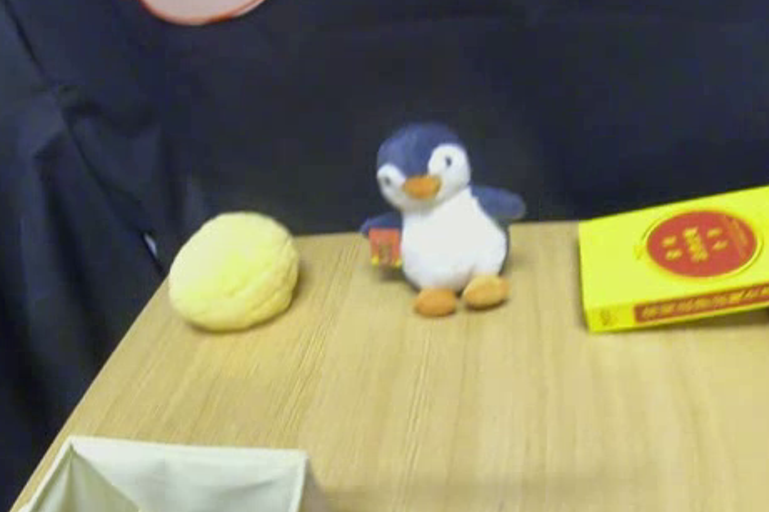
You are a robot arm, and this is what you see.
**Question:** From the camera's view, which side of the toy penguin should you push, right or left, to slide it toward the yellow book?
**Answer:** left

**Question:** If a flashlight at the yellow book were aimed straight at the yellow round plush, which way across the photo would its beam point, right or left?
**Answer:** left

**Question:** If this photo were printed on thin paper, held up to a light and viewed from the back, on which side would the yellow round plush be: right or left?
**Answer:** right

